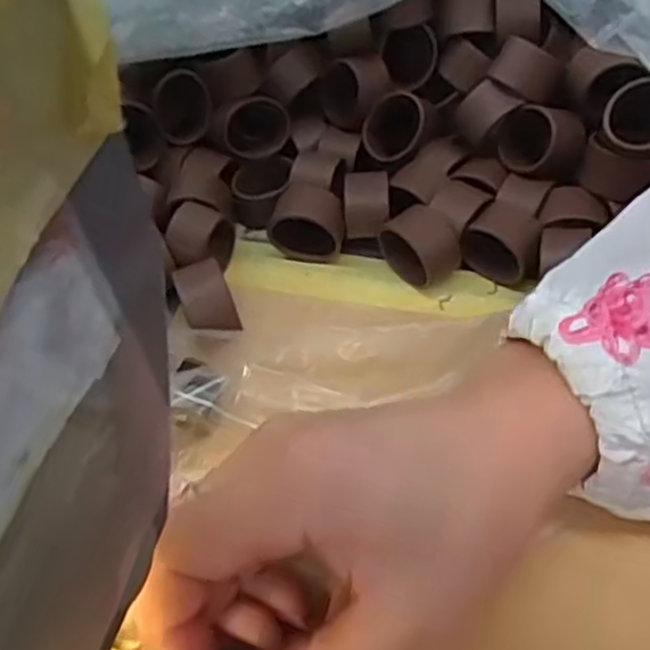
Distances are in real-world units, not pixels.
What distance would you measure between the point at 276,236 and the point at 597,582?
17.4cm

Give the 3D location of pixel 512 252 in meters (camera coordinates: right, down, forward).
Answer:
(0.071, -0.027, 0.292)

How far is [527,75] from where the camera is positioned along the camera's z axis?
0.301 m

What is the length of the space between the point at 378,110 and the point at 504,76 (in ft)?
0.178

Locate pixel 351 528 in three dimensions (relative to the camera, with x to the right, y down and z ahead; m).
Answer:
(0.006, 0.049, 0.188)

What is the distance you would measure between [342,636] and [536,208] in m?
0.183

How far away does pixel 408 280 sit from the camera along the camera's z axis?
315 millimetres

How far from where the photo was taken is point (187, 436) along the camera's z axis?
0.867 feet

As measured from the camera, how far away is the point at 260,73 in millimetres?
341

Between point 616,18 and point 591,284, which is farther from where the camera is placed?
point 616,18

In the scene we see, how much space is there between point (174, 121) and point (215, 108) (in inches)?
1.19

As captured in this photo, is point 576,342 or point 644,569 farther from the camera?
point 644,569

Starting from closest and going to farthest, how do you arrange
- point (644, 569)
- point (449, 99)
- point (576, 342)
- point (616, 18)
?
point (576, 342) → point (644, 569) → point (616, 18) → point (449, 99)

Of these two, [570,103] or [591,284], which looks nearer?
[591,284]

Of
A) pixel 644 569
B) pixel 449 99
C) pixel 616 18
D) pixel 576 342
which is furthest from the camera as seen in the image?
pixel 449 99

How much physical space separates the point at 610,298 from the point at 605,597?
0.293 feet

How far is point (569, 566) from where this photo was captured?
23.6cm

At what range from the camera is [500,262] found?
298mm

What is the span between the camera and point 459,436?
0.201 metres

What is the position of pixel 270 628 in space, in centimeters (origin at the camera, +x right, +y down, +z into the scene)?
(-1.5, 8.5, 22.2)

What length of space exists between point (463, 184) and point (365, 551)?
0.174m

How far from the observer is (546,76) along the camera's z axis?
0.987 ft

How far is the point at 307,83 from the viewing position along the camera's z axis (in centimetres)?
34.1
